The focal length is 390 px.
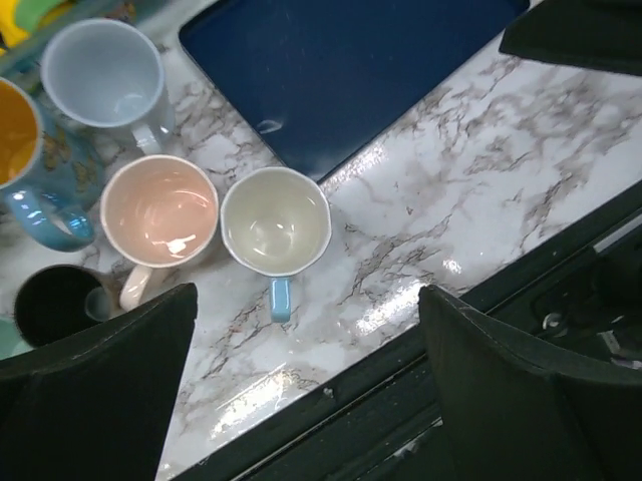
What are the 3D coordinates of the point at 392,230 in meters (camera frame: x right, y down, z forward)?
(0.074, -0.015, 0.422)

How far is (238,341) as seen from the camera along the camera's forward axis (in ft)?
1.268

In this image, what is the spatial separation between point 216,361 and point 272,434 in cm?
9.3

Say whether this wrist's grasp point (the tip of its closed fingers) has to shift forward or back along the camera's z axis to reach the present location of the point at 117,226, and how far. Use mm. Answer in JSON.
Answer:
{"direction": "forward", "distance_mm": 151}

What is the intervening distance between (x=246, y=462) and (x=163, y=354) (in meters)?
0.319

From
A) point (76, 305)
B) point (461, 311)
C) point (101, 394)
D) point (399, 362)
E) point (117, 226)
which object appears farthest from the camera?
point (399, 362)

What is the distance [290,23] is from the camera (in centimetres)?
42.2

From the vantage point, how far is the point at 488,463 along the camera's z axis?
0.089m

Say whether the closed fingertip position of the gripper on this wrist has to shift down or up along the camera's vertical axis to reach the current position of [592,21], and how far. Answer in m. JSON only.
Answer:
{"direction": "up", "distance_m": 0.110}

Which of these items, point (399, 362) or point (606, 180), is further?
point (606, 180)

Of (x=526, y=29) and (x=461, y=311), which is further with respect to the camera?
(x=526, y=29)

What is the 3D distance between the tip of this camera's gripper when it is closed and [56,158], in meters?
0.247

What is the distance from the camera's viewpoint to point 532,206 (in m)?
0.452

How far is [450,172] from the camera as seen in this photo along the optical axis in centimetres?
43.9

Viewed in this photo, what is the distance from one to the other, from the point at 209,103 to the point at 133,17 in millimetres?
105

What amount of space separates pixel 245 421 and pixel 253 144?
0.908ft

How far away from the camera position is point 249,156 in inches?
15.88

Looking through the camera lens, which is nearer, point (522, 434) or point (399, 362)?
point (522, 434)

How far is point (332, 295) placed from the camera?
40.6cm

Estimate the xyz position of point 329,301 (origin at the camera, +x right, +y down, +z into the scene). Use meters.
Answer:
(0.006, 0.057, 0.405)

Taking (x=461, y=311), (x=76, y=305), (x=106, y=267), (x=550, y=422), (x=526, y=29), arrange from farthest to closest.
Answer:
(x=106, y=267) > (x=76, y=305) > (x=526, y=29) > (x=461, y=311) > (x=550, y=422)

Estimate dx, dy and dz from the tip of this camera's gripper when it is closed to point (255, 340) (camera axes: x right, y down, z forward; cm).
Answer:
(-6.1, 7.5, 24.0)

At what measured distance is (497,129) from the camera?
0.453 meters

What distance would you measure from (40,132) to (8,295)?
0.180 m

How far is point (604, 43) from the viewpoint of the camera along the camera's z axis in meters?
0.158

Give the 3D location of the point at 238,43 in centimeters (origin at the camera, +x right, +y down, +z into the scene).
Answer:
(-9.0, -21.2, 41.0)

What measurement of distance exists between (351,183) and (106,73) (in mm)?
246
